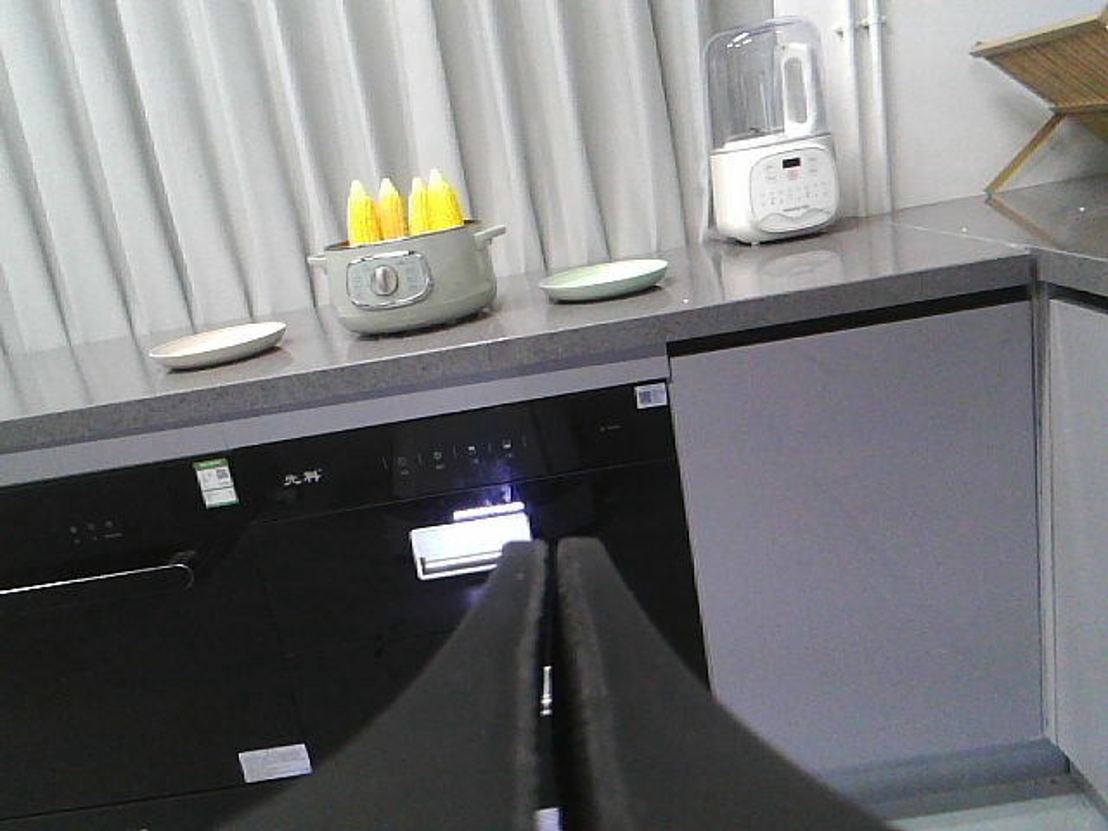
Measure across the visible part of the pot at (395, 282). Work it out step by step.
Physical span ≈ 23.3 cm
Edges: (332, 293), (490, 266)
Span in the image = √((490 − 332)² + (293 − 266)²) = 160 px
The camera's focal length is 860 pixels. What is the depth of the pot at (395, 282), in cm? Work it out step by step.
Depth = focal length × physical span / span in the image = 860 × 23.3 / 160 = 125.2 cm
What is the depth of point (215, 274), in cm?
172.3
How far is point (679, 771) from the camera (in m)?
0.066
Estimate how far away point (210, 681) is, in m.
1.234
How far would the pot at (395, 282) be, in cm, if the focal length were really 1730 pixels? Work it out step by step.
Depth = focal length × physical span / span in the image = 1730 × 23.3 / 160 = 251.9 cm
